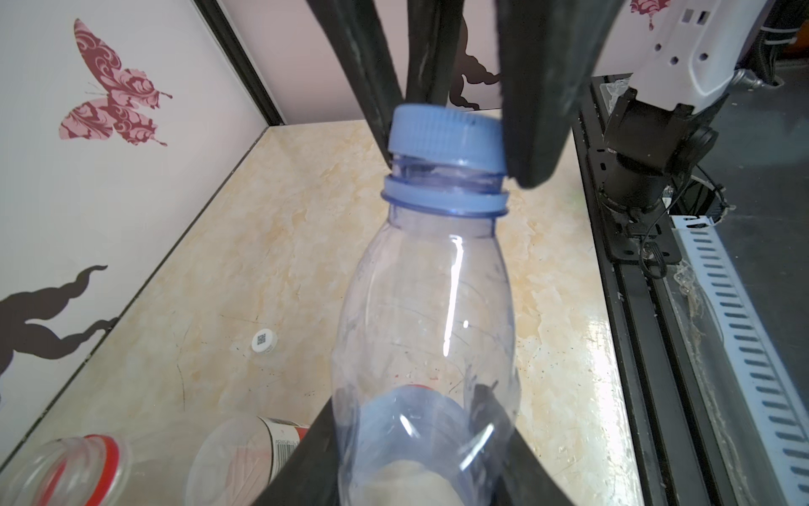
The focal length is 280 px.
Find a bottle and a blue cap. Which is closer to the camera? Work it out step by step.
Bottle: pixel (212, 459), depth ≈ 15.6 cm
Blue cap: pixel (436, 134), depth ≈ 6.0 cm
Compare the depths: 6.0 < 15.6
Closer to the camera: blue cap
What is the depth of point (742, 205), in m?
0.35
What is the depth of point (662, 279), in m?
0.32
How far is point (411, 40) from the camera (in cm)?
8.4
